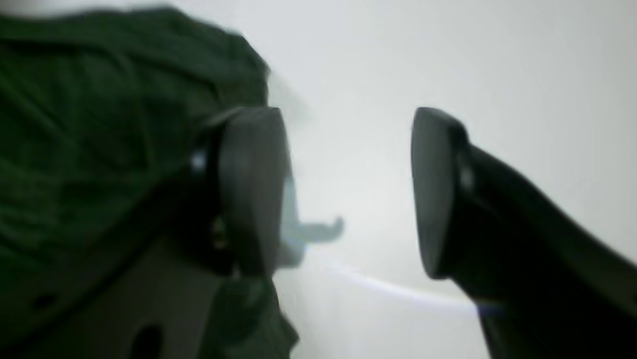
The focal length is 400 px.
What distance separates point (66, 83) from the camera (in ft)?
0.79

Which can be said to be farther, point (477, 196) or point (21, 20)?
point (21, 20)

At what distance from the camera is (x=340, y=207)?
25.0cm

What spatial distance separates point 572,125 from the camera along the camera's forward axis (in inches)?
10.14

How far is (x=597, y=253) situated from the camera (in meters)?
0.06

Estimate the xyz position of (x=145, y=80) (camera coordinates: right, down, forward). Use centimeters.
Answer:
(-9.7, -5.7, 24.0)

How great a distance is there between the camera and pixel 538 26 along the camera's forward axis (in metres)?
0.25

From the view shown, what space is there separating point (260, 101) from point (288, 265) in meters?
0.10

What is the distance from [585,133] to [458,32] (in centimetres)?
11.5

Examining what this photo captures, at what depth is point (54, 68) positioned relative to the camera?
0.24m

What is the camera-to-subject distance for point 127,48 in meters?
0.24

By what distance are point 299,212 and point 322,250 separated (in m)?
0.03

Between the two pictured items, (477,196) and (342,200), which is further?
(342,200)

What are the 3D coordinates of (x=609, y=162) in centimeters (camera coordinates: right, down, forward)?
(20.5, -1.2, 26.1)

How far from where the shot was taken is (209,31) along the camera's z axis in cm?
24.3

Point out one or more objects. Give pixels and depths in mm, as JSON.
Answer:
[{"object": "T-shirt", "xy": [45, 151], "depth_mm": 242}]

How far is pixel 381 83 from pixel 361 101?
17 millimetres
